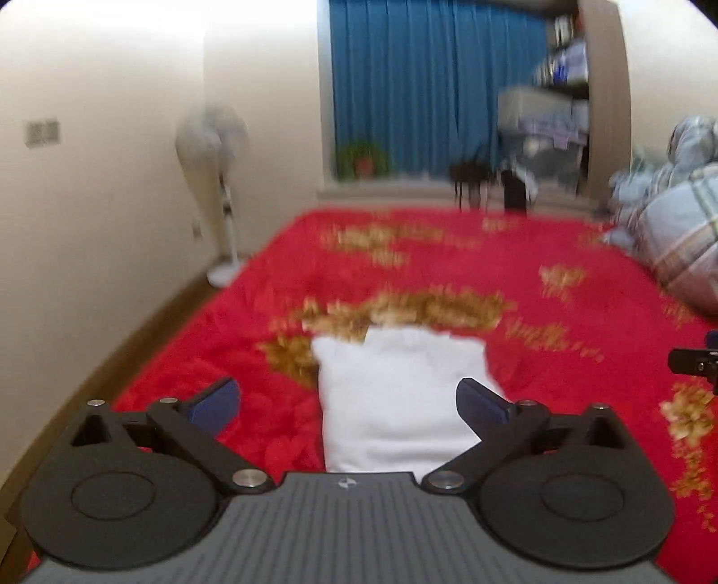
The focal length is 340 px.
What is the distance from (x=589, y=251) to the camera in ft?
3.490

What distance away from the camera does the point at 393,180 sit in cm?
234.1

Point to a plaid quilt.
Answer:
(673, 225)

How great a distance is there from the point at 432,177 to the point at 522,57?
140.5 cm

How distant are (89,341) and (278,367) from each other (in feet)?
3.777

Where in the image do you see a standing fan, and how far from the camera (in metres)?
(216, 148), 1.648 metres

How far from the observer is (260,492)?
0.186ft

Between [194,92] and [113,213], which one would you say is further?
[194,92]

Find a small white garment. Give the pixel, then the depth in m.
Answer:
(400, 395), 0.393 m

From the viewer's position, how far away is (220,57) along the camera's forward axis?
5.447 feet

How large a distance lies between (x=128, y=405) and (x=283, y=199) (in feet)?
6.060

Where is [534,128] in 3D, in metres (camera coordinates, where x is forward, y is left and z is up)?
(1.769, -1.227, 1.151)

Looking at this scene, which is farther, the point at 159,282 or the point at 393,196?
the point at 393,196

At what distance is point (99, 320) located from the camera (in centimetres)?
116.0

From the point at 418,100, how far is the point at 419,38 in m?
0.569

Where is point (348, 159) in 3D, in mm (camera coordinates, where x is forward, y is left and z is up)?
(2257, 14, 1013)

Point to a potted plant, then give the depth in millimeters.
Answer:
(364, 160), 2256 millimeters

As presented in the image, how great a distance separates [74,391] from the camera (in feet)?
3.216

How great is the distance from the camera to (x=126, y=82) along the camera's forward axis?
43.19 inches

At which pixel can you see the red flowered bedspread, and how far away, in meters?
[561, 315], 0.644 meters

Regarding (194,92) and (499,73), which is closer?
(194,92)

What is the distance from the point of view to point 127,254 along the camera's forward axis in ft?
4.413

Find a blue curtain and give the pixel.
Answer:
(413,86)
